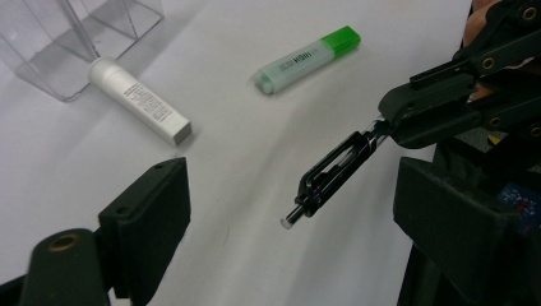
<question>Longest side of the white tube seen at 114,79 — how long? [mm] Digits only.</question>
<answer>93</answer>
